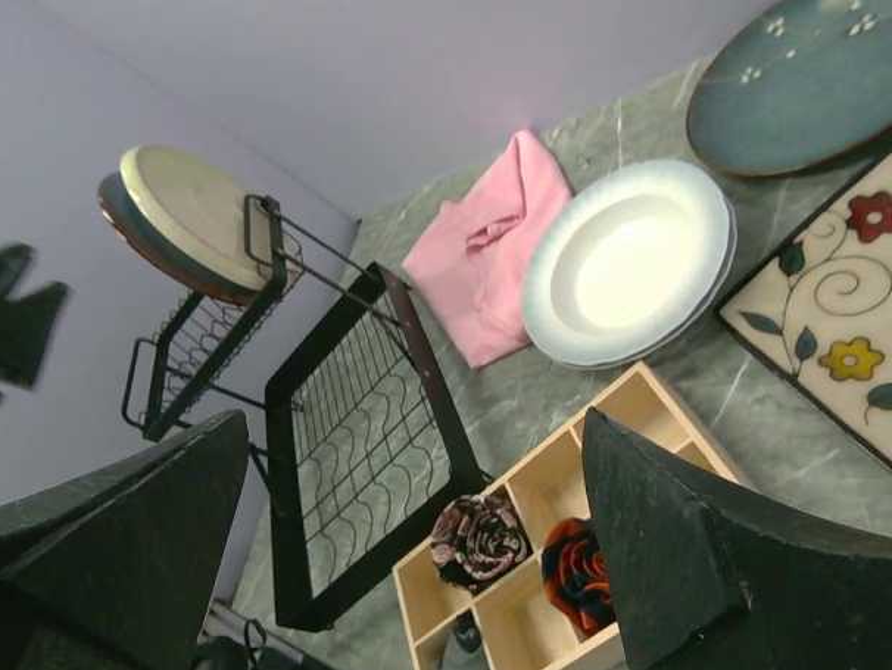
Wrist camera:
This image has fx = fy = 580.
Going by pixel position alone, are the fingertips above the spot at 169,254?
no

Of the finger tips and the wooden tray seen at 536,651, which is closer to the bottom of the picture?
the wooden tray seen at 536,651

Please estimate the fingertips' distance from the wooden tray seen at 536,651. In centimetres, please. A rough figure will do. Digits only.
40

